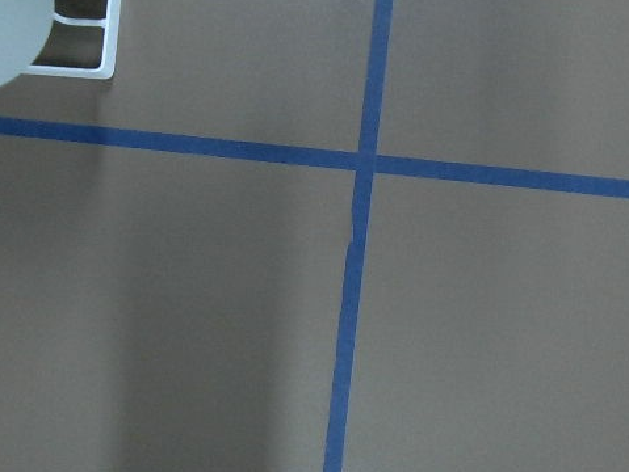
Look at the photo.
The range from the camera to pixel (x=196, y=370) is 0.338 m.
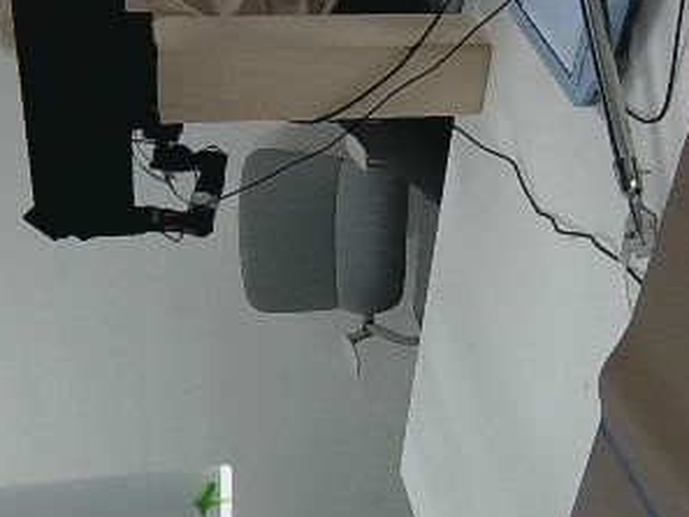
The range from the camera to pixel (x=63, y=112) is 1.235 m.
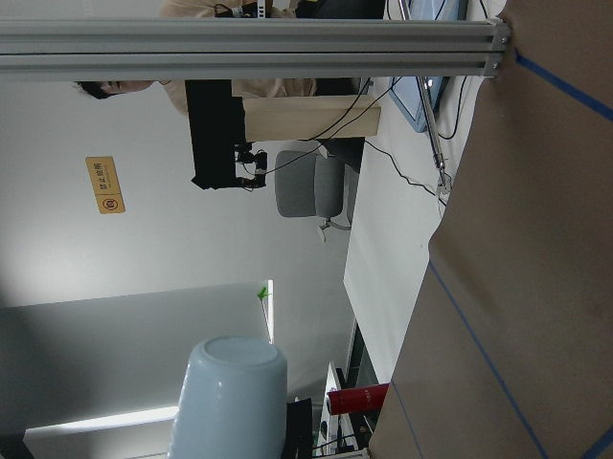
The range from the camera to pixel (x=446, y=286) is 0.779 m.
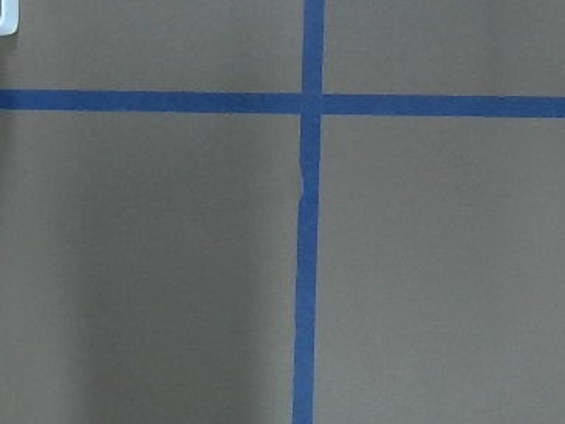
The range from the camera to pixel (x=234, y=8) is 0.344 m.
